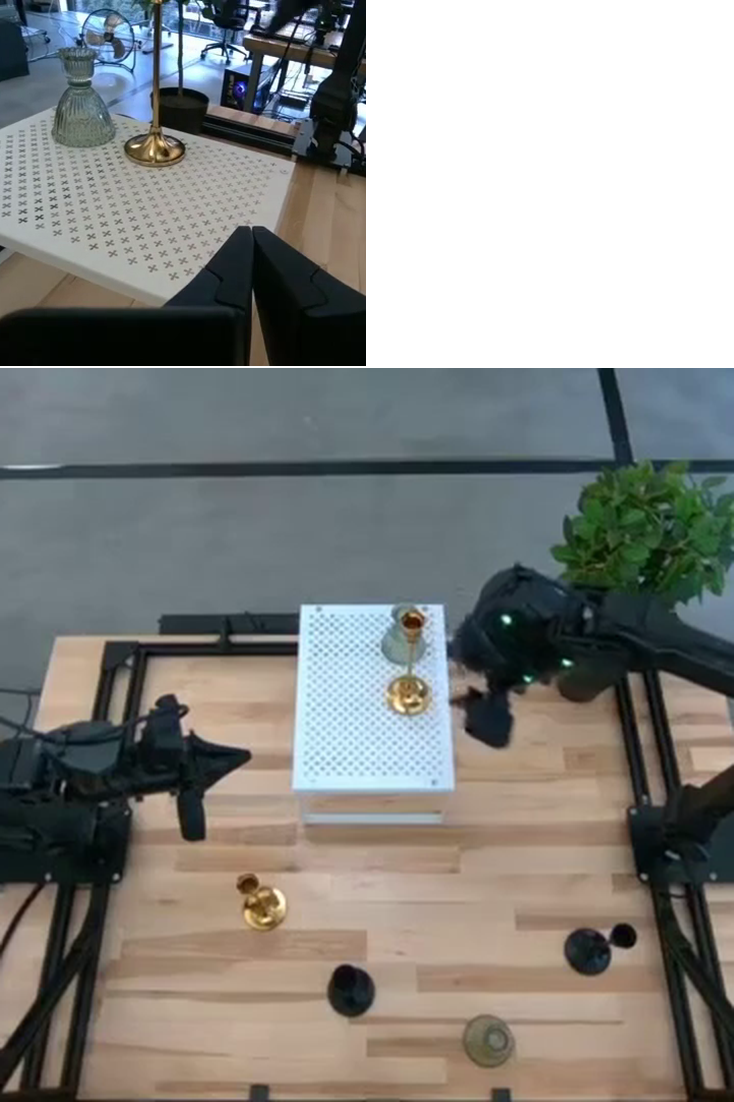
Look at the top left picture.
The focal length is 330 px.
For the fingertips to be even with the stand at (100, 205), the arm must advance 16 centimetres.
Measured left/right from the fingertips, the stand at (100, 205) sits 12 centimetres left.
